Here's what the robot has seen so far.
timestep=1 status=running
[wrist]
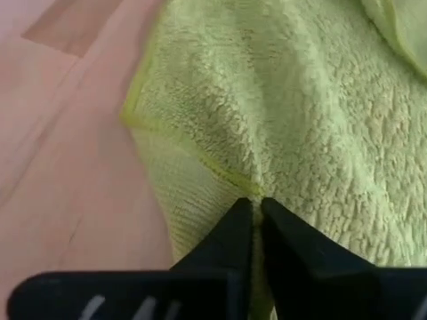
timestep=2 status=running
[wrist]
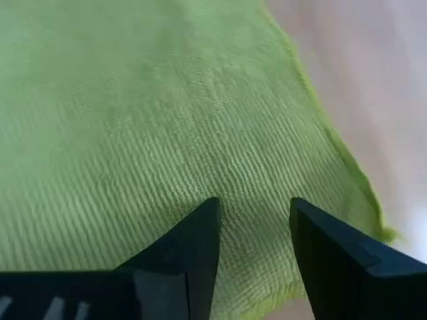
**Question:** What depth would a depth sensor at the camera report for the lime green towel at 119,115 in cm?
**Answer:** 12.1

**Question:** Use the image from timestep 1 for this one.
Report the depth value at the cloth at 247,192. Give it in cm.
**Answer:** 10.8

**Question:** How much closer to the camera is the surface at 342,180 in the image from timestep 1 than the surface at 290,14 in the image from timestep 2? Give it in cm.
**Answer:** 3.8

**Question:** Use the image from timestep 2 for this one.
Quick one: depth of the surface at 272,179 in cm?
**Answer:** 11.8

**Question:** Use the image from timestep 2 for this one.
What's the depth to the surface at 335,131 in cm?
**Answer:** 12.9

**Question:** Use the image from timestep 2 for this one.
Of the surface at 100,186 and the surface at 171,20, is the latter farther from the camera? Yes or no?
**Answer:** yes

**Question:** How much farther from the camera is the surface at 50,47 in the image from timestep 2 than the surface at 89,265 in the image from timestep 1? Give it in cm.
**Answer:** 2.3

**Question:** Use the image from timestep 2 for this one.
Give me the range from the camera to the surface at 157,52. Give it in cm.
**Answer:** 13.1

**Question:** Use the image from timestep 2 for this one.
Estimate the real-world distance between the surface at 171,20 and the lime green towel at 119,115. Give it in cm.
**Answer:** 5.2

